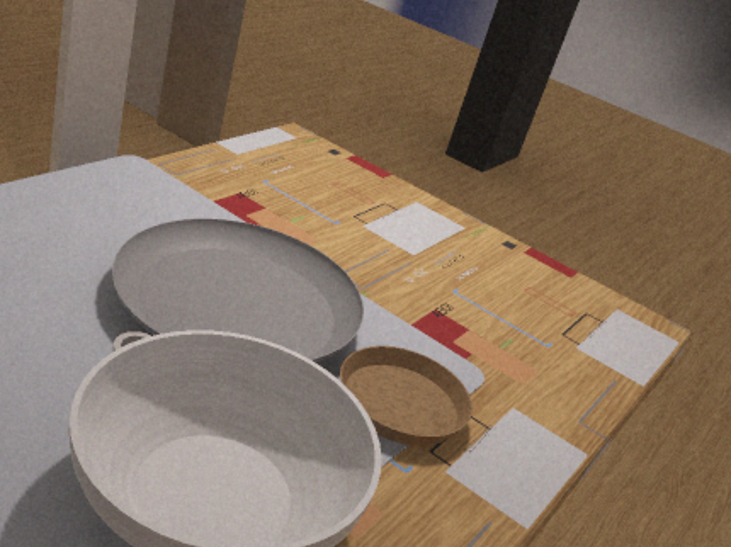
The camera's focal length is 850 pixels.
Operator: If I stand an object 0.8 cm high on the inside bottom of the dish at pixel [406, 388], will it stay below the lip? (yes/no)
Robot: Yes
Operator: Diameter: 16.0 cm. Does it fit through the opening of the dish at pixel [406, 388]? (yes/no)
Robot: No
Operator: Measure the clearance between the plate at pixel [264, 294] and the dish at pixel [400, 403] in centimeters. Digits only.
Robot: 0.7
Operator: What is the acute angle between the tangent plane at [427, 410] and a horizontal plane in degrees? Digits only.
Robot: 0
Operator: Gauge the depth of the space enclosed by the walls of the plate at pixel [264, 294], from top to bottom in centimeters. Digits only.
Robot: 2.0
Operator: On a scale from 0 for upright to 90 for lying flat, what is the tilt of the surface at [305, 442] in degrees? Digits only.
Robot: 49
